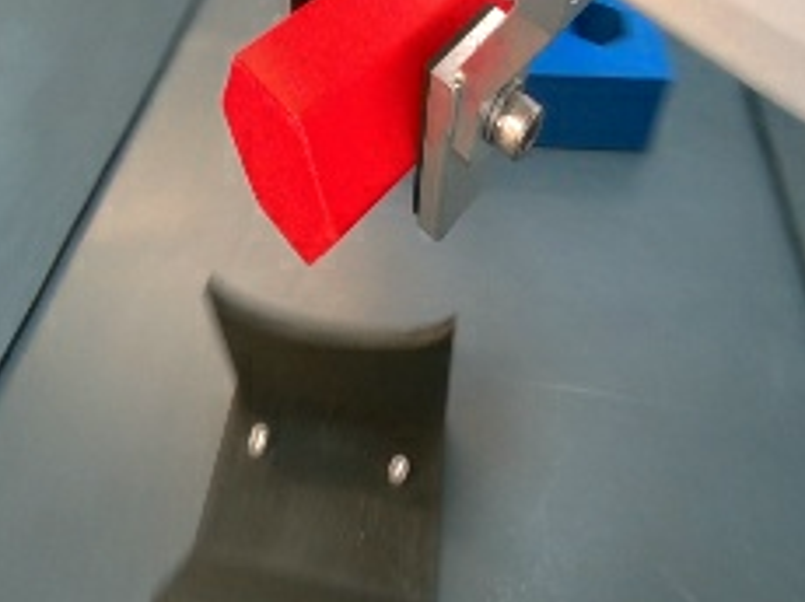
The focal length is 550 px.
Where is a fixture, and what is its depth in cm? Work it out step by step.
Position in the image: (323, 481)
Endpoints: (215, 473), (439, 509)
Size in the image = √((439 − 215)² + (509 − 473)²) = 227 px
Actual size ≈ 11.7 cm
Depth = focal length × actual size / size in the image = 550 × 11.7 / 227 = 28.3 cm
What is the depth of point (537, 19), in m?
0.101
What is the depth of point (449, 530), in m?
0.272
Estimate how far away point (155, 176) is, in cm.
41.0
